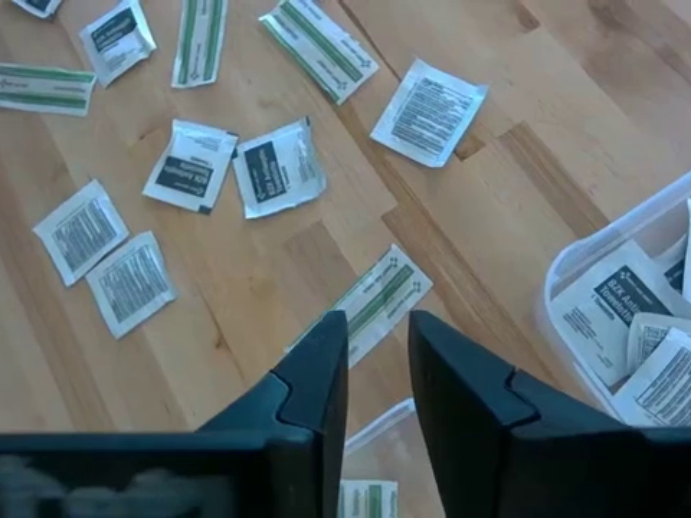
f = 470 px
Operator: Tell me which of the square packet near (423, 123) and the green strip near (7, 71) sits nearer to the lens. Use a full sentence.
Robot: Comparing the square packet near (423, 123) and the green strip near (7, 71), the smaller distance from the camera belongs to the square packet.
Operator: Judging by the image, how wide do you think the square packet near (423, 123) is? Use a full sentence.
Robot: The breadth of the square packet near (423, 123) is about 4.8cm.
Operator: Any idea how wide the thin white packet near (81, 230) is? Use a full sentence.
Robot: Edge to edge, the thin white packet near (81, 230) spans 5.7cm.
Operator: What's the camera's distance to the thin white packet near (81, 230)? Use a full sentence.
Robot: Relative to the camera, the thin white packet near (81, 230) sits at a depth of 31.7cm.
